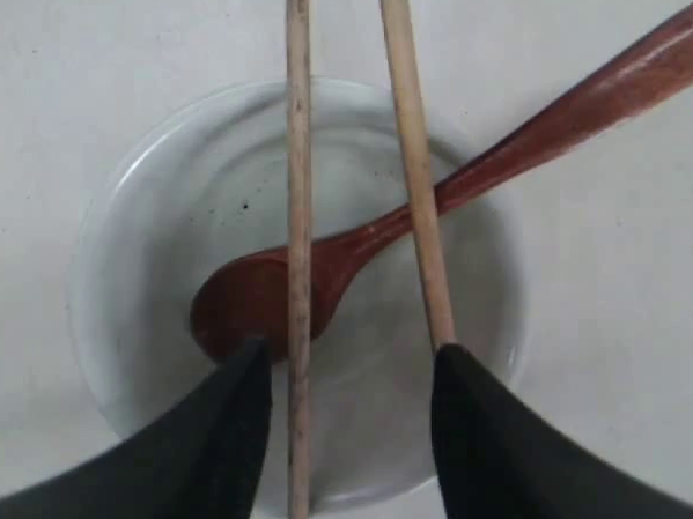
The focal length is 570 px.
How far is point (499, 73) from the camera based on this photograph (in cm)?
20.4

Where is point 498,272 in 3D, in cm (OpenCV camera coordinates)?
(4.5, 0.4, 17.1)

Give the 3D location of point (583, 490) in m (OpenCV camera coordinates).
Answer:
(0.027, 0.027, 0.068)

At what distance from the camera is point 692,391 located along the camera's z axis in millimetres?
241

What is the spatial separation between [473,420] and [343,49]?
0.147 meters

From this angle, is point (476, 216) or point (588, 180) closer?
point (476, 216)

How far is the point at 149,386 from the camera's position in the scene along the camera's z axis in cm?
18.0

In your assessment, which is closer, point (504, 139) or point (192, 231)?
point (504, 139)

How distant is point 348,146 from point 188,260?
0.068 m

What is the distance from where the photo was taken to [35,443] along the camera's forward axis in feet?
0.730

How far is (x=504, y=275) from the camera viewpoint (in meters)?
0.169

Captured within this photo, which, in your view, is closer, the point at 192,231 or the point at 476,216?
the point at 476,216

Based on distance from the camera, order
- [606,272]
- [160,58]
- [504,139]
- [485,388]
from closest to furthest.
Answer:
[485,388], [504,139], [160,58], [606,272]

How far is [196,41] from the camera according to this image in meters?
0.193

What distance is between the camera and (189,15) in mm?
191

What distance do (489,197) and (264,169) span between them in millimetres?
80

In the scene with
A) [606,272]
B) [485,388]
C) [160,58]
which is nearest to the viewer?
[485,388]

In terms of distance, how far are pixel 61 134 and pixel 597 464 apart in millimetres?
191

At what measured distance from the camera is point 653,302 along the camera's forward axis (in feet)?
0.754

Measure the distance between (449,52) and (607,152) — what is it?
0.071 meters

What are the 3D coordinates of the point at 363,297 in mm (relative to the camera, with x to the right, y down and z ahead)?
(6, 14, 213)

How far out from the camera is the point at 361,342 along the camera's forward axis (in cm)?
21.5

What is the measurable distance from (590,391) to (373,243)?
125 mm
